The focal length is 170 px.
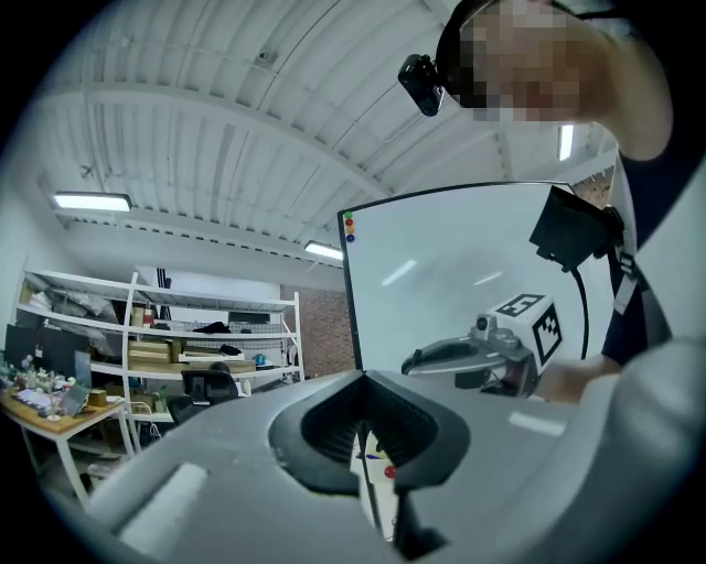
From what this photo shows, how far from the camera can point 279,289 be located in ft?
14.706

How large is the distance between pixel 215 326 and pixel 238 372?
0.542m

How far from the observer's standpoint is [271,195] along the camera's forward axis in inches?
64.65

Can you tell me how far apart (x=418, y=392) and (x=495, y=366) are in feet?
0.414

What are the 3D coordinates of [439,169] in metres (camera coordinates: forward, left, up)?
(1.582, -0.955, 1.341)

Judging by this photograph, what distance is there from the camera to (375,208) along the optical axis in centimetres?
57.1

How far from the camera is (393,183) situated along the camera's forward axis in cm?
176.0

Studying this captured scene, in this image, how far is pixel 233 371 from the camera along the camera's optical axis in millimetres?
1345

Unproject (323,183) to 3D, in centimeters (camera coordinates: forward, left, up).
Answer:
(163.2, 36.1, 110.7)

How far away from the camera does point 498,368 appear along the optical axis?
0.420 feet

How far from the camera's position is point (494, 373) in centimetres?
12.9

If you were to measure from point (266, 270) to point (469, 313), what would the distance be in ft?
9.557

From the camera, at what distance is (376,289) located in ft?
1.607

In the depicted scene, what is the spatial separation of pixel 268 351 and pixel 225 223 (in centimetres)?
220.3

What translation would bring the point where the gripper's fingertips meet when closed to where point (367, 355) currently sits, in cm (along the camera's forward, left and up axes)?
(33.3, -2.3, -14.4)

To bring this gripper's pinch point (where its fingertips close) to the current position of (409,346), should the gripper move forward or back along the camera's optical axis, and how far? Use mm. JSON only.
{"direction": "forward", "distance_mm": 314}

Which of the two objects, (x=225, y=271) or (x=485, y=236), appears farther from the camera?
(x=225, y=271)

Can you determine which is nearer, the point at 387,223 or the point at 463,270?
the point at 463,270

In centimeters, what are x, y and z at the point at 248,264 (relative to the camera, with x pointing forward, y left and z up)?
(242.3, 175.8, 32.2)

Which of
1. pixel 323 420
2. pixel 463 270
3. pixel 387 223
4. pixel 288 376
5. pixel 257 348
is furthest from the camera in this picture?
pixel 257 348

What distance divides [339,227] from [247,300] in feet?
5.676

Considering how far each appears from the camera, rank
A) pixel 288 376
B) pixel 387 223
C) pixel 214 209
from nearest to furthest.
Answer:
pixel 387 223 → pixel 214 209 → pixel 288 376

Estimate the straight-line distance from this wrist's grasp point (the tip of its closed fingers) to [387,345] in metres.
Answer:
0.356

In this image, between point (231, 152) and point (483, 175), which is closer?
point (231, 152)

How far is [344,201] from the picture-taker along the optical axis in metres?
1.918

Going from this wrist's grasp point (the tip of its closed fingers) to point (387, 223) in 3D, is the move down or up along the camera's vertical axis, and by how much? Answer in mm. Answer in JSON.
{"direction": "up", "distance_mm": 264}

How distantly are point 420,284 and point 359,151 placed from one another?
156.7 centimetres
